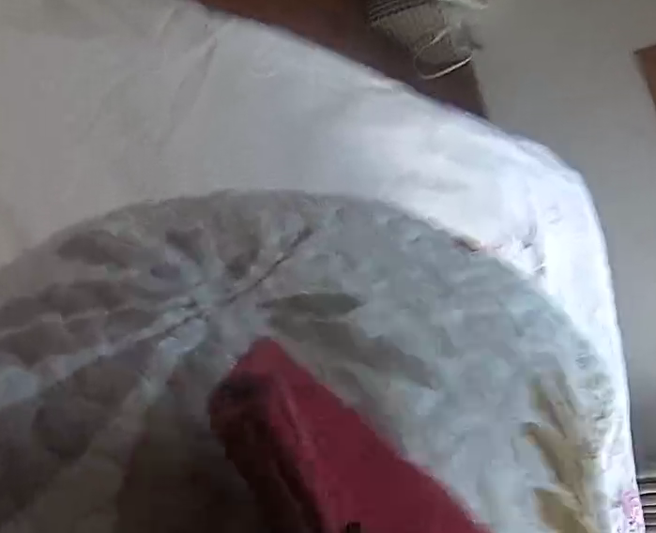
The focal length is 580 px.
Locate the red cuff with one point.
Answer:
[305, 431]

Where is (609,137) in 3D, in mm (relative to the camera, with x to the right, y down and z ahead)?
(941, -479, 1767)

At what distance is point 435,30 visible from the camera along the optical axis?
1.849 meters

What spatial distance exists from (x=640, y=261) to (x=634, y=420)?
525mm

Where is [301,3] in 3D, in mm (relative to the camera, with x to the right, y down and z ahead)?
(-74, -828, 1663)

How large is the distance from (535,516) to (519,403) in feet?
0.165

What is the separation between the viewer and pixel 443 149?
78.2 centimetres

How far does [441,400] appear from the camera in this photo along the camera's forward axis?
206mm

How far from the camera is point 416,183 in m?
0.712

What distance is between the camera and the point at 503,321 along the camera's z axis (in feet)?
0.894

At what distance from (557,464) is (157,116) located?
1.286 feet

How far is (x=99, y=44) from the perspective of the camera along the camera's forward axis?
437mm

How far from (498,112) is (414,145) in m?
1.439

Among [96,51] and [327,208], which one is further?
[96,51]

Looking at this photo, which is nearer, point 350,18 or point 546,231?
point 546,231

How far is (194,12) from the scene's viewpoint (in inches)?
20.85

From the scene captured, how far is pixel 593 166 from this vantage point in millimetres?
1800

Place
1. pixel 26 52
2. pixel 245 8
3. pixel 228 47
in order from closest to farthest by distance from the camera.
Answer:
pixel 26 52 → pixel 228 47 → pixel 245 8
